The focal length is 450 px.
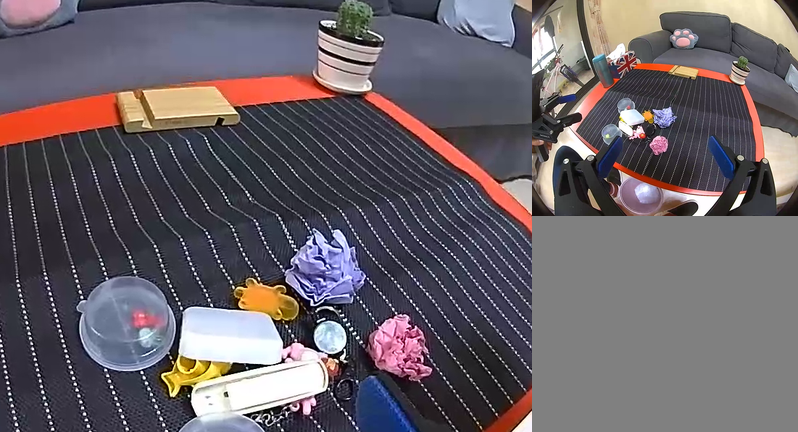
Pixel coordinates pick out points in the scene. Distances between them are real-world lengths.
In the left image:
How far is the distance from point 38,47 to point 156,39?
236 millimetres

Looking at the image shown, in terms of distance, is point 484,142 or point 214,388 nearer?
point 214,388

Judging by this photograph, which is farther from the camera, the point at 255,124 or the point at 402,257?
the point at 255,124

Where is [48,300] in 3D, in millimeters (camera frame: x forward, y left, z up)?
(263, 141, -55)

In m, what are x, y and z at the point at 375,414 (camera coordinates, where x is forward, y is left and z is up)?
(0.102, -0.029, -0.048)

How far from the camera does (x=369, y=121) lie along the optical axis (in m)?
0.563

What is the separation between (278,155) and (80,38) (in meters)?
0.584

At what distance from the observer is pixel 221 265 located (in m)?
0.317

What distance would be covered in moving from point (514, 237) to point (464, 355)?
0.626ft

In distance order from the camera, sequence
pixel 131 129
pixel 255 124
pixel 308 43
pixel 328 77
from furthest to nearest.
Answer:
pixel 308 43
pixel 328 77
pixel 255 124
pixel 131 129

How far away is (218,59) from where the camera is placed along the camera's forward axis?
74.6 cm

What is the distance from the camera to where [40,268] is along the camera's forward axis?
28.1cm

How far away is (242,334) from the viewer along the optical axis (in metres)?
0.239

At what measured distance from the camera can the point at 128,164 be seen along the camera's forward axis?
403mm

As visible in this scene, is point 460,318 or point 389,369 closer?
point 389,369

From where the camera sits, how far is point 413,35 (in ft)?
3.874

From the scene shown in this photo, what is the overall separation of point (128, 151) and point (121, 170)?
31 mm

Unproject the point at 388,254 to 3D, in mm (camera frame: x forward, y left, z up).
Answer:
(367, -104, -30)

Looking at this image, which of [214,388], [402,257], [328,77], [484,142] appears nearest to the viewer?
[214,388]

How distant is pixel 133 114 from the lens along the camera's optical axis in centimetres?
45.3

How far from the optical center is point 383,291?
331 mm

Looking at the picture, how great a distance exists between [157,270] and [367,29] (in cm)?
46.6

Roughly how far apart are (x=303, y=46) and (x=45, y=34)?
0.545m
